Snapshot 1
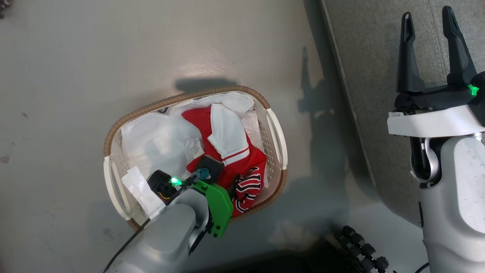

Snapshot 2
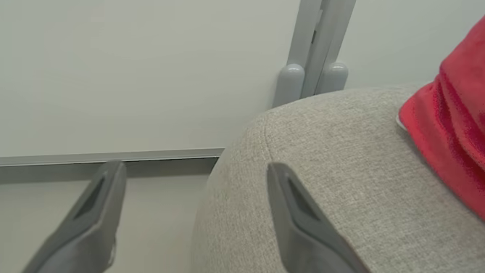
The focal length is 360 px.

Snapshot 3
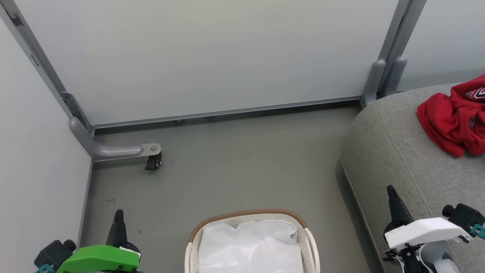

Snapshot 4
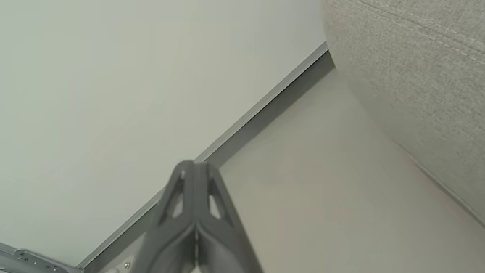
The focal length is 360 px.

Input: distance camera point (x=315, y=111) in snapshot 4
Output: approx. 754 millimetres
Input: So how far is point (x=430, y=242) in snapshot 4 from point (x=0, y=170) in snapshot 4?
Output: approx. 760 millimetres
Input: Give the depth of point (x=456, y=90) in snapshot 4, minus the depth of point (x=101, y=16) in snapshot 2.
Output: -198 millimetres
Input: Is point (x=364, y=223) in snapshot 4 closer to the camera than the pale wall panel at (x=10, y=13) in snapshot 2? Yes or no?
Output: no
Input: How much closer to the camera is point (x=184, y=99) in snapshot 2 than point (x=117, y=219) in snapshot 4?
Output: 281 millimetres
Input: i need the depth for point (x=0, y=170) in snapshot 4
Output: approx. 660 millimetres
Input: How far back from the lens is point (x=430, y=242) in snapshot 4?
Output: approx. 498 millimetres
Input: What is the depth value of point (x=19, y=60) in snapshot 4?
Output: approx. 558 millimetres
